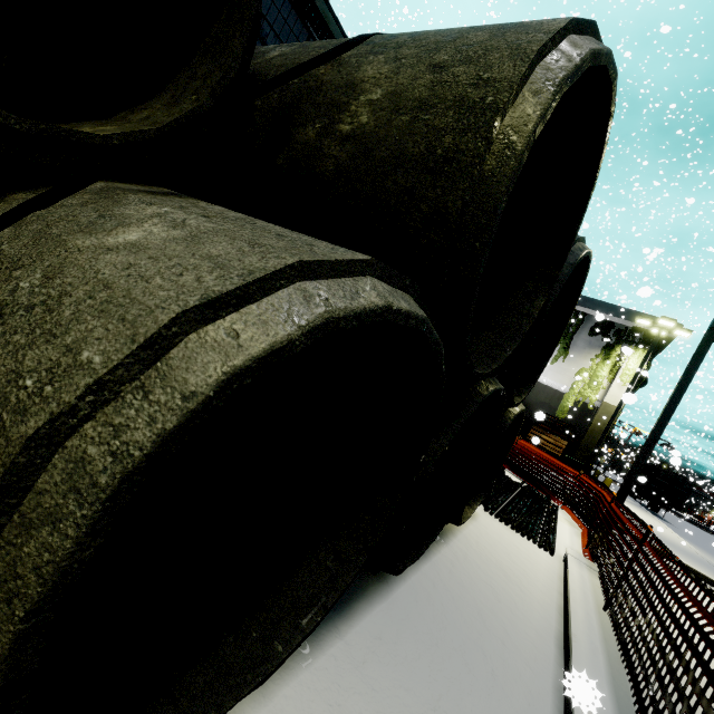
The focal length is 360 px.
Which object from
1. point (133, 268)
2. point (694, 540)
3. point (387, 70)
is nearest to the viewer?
point (133, 268)

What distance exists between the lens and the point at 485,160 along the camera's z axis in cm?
146

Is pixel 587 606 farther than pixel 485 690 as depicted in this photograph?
Yes

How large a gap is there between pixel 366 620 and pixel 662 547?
3.16 metres

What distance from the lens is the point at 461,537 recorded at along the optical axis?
4.48 metres

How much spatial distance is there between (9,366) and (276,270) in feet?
1.99

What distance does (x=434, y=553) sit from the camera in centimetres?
372

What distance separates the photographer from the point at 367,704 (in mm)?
1815

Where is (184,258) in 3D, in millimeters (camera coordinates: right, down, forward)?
(-463, -265, 958)

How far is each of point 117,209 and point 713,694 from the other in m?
3.56

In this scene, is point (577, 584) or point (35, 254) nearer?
point (35, 254)

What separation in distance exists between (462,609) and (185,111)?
4018 mm

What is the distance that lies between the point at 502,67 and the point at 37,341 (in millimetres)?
1869

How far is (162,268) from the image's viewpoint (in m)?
0.91

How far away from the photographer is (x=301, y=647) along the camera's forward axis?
194 centimetres

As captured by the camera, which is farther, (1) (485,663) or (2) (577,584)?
(2) (577,584)

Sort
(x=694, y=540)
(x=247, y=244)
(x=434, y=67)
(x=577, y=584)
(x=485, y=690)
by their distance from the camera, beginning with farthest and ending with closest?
(x=694, y=540) → (x=577, y=584) → (x=485, y=690) → (x=434, y=67) → (x=247, y=244)

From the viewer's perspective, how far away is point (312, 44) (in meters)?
2.35

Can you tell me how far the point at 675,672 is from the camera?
87.7 inches

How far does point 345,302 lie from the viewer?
3.30 feet

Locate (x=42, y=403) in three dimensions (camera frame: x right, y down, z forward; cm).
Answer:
(-59, 9, 67)

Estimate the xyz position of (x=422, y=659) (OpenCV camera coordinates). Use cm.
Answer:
(41, 192, 226)

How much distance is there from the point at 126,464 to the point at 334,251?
2.63 ft
